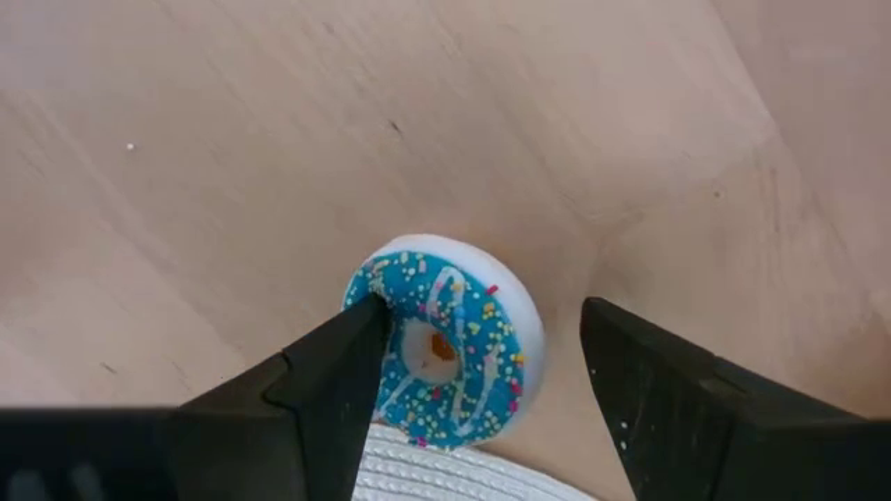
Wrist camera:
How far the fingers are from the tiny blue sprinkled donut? 0.013 meters
